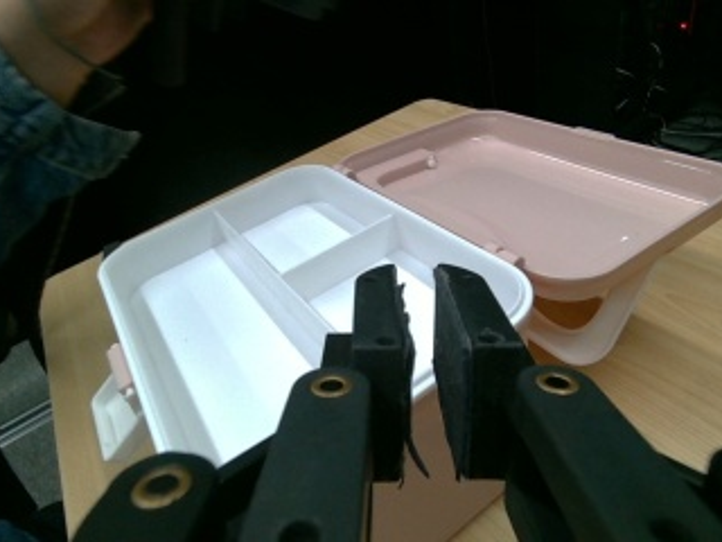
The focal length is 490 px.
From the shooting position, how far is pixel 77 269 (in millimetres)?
591

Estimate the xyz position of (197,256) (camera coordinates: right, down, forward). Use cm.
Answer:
(-10.8, -1.0, 32.7)

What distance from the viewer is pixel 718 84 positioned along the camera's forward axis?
163.7cm

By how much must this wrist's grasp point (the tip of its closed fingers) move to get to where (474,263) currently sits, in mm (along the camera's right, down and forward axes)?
(41, -10, 115)

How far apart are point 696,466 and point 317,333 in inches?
8.40

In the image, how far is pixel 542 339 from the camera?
0.282 m

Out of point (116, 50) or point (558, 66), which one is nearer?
point (116, 50)

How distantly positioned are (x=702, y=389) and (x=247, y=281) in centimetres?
27.9

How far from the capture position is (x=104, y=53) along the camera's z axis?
1.100 ft

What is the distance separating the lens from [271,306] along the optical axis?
263 millimetres

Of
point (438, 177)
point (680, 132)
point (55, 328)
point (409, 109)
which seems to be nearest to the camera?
point (438, 177)

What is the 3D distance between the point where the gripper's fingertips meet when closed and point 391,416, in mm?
43

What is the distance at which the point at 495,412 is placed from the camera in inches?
2.82

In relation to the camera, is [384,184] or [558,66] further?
[558,66]

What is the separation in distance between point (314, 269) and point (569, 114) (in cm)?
167.4

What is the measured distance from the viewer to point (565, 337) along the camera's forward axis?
0.274 m

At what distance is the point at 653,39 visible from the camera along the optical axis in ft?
5.239

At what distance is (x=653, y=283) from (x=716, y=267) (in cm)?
4.9

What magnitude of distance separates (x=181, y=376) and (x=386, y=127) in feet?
1.815

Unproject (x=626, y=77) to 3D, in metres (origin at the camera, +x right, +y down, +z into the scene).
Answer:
(0.903, -0.658, 1.632)

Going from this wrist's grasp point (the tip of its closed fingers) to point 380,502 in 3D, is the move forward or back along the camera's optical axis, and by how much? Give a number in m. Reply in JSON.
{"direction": "forward", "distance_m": 0.081}

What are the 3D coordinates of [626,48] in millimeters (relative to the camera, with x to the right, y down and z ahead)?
(866, -727, 1564)

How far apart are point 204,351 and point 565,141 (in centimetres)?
29.9

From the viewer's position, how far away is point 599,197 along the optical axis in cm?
32.5

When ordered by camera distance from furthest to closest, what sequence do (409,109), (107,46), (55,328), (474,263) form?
(409,109) → (55,328) → (107,46) → (474,263)

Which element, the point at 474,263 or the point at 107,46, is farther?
the point at 107,46

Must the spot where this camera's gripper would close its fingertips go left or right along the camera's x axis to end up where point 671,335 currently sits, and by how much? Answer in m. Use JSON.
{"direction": "right", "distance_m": 0.195}
